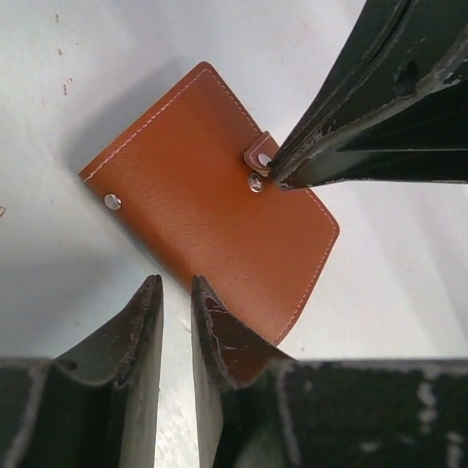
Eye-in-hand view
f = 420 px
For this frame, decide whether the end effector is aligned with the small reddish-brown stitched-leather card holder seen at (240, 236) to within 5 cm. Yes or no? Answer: Yes
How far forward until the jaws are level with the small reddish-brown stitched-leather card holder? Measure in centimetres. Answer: 2.7 cm
